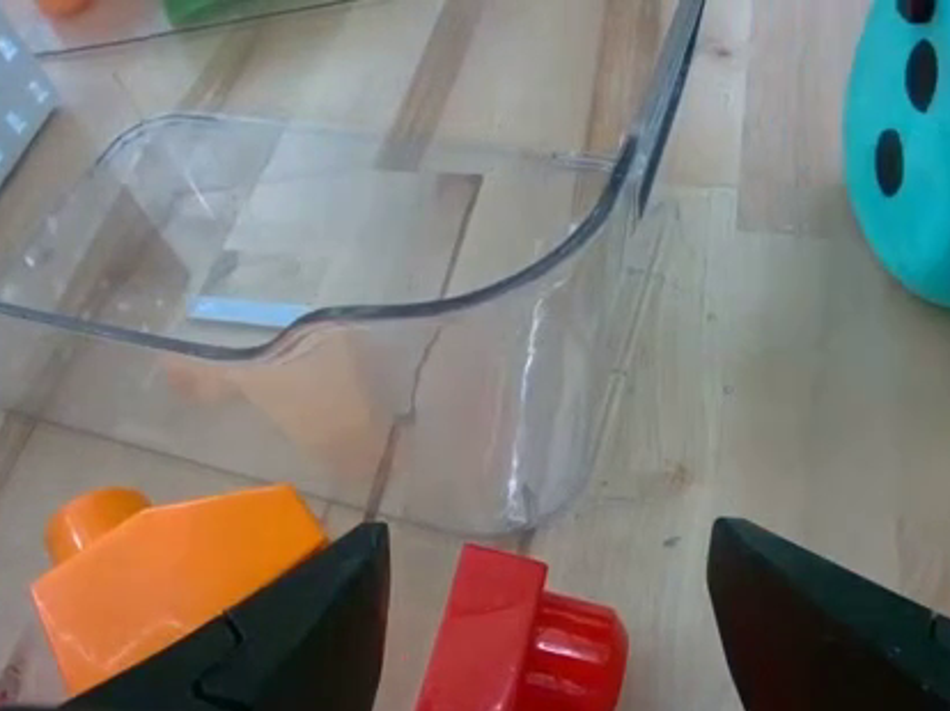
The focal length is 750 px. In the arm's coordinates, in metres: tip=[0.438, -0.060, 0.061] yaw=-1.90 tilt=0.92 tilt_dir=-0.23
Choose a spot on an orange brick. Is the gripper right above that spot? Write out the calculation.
Orange brick: pixel (170, 563)
Spot straight below the gripper: (567, 644)
Error right in the picture ≈ -0.090 m
Error up in the picture ≈ 0.021 m
Picture right, in the arm's axes = (cos(yaw), sin(yaw)) = (cos(-1.90), sin(-1.90)) = (-0.323, -0.946)
Picture up, in the arm's axes = (-sin(yaw), cos(yaw)) = (0.946, -0.323)
Move = error right × picture right + error up × picture up = -0.090 × (-0.323, -0.946) + 0.021 × (0.946, -0.323) = (0.049, 0.078) m
New position = tip + move = (0.438, -0.060) + (0.049, 0.078) = (0.487, 0.018) m
Length of the move = √(0.049² + 0.078²) = 0.092 m
Lined up (within 0.02 m)? 0.092 ≥ 0.02, so no
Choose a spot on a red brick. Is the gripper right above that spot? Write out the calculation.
Red brick: pixel (510, 702)
Spot straight below the gripper: (567, 644)
Error right in the picture ≈ -0.012 m
Error up in the picture ≈ -0.012 m
Picture right, in the arm's axes = (cos(yaw), sin(yaw)) = (cos(-1.90), sin(-1.90)) = (-0.323, -0.946)
Picture up, in the arm's axes = (-sin(yaw), cos(yaw)) = (0.946, -0.323)
Move = error right × picture right + error up × picture up = -0.012 × (-0.323, -0.946) + (-0.012) × (0.946, -0.323) = (-0.007, 0.015) m
New position = tip + move = (0.438, -0.060) + (-0.007, 0.015) = (0.431, -0.045) m
Length of the move = √((-0.007)² + 0.015²) = 0.017 m
Lined up (within 0.02 m)? 0.017 < 0.02, so yes
